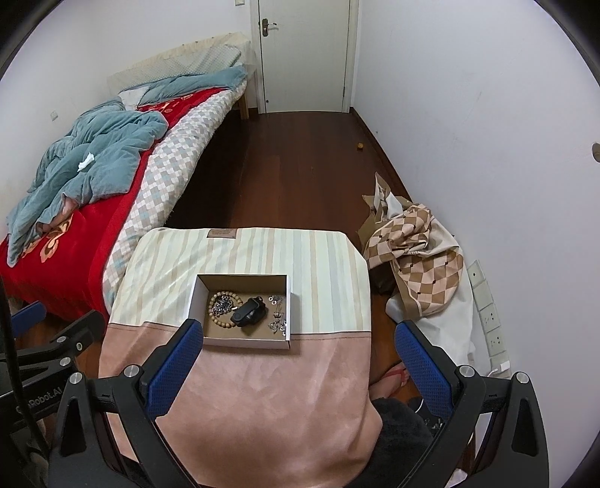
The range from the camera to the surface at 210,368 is 372 mm.
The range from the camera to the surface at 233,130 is 1809 mm.
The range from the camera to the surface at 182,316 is 428 mm.
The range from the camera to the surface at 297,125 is 1843 mm.
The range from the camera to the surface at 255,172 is 1429 mm.
